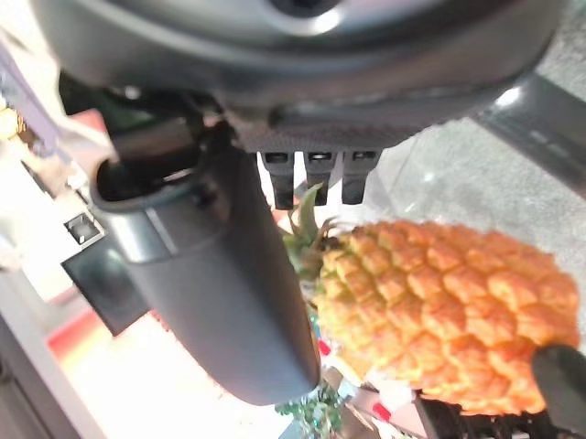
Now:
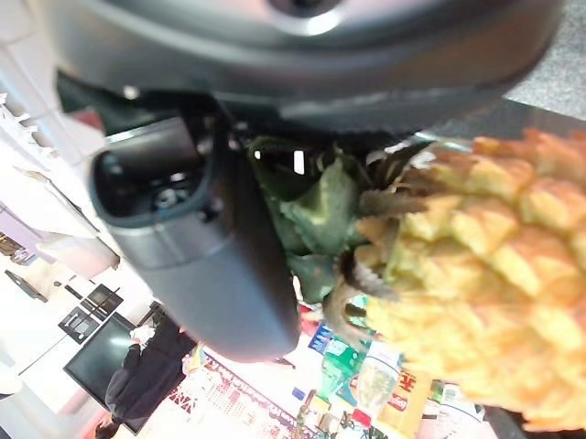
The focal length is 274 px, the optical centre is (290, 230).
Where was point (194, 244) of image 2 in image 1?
moved
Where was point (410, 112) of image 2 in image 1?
on the gripper
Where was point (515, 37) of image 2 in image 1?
on the gripper
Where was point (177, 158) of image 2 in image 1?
on the gripper
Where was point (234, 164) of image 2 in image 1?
on the gripper
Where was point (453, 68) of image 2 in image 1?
on the gripper
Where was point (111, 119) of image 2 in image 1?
on the gripper
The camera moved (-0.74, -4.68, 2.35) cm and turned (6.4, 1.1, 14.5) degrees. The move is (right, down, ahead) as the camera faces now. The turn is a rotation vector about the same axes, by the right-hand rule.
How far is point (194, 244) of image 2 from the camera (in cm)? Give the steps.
Match in image 1: it moved, so can't triangulate
Depth by eye ≈ 5.7 cm
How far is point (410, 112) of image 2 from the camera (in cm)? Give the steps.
Match in image 1: it moves with the camera, so can't triangulate
Depth by eye ≈ 5.4 cm
